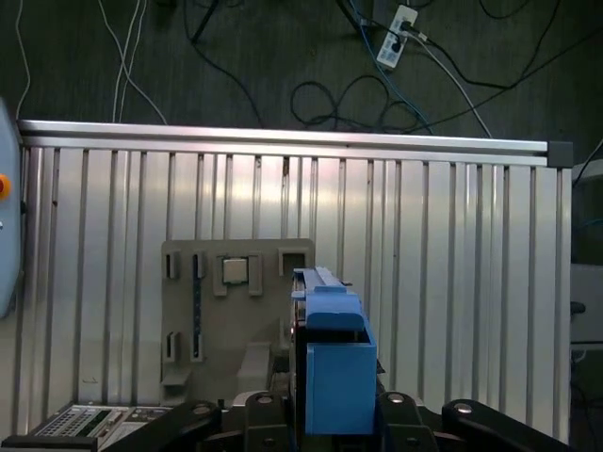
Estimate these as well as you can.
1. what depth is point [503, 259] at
538 millimetres
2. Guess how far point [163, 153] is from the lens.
524 millimetres
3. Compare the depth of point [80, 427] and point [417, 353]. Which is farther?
point [417, 353]
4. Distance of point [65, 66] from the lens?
1366 millimetres
